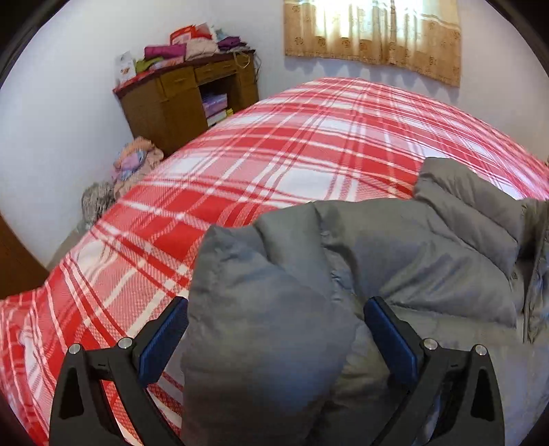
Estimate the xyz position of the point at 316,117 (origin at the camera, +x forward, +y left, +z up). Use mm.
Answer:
(334, -73, 216)

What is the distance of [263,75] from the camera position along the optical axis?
1.746m

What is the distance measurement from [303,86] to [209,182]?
625 millimetres

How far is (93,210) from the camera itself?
111.9cm

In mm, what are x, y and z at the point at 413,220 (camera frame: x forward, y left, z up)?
(117, -90, 11)

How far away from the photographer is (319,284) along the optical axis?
9.9 centimetres

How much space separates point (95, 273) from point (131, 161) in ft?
4.701

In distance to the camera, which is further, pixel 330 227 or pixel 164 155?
pixel 164 155

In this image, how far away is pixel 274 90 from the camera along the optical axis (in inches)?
72.52

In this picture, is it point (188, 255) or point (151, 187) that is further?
point (151, 187)

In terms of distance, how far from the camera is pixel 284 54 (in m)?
1.430

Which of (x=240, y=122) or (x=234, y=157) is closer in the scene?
(x=234, y=157)

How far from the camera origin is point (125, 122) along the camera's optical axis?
1.268m

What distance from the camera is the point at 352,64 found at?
1.320 m

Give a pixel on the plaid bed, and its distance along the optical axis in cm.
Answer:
[275, 144], 26.2 cm

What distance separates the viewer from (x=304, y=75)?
1.605 metres

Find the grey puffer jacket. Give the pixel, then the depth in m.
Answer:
(395,261), 0.102 m

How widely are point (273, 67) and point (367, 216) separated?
2.266m

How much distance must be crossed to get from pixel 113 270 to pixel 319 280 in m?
0.176
